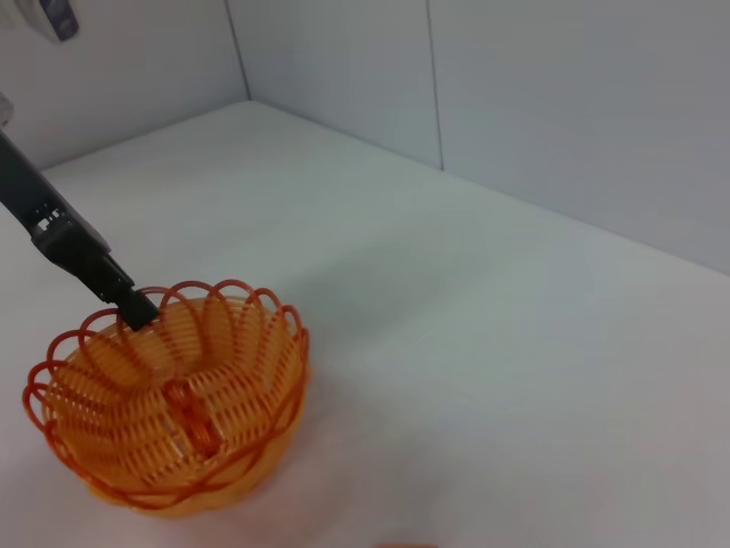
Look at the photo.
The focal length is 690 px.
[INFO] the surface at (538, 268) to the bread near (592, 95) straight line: can't see any bread
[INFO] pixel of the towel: towel not found
